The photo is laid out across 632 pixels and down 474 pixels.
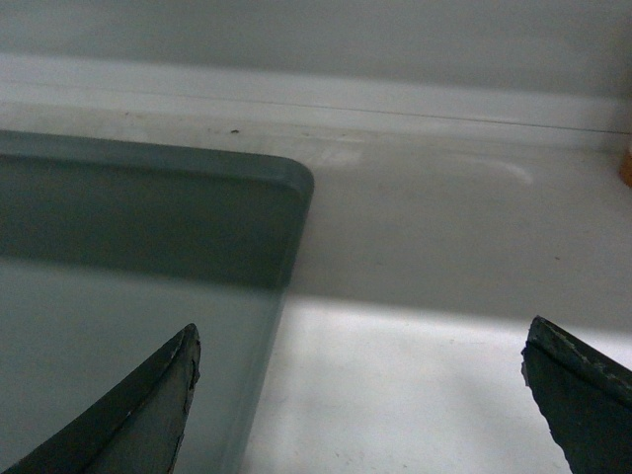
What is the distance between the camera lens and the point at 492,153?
0.344 metres

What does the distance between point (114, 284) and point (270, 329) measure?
9.6 centimetres

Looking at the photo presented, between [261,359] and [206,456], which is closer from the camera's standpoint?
[206,456]

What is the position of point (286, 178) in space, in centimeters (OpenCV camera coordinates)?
(-2.7, -4.8, 29.2)

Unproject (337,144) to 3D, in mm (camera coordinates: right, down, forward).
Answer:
(12, -87, 348)

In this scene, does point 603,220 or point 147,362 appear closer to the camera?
point 147,362

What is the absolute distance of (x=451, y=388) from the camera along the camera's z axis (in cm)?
18.0

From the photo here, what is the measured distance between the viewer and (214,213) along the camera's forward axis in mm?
270

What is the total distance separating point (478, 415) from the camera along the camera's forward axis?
0.561 feet

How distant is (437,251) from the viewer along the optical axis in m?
0.252

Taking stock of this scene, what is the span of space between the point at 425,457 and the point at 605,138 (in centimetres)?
32.6

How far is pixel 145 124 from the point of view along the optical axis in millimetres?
368

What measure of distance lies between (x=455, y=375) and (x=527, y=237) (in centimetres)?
12.9

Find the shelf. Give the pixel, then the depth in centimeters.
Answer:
(424, 247), 25.4 centimeters

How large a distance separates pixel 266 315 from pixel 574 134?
314mm

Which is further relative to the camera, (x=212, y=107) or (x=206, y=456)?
(x=212, y=107)

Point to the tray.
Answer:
(127,228)

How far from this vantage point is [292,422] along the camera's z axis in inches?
6.57

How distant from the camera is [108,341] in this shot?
0.627ft
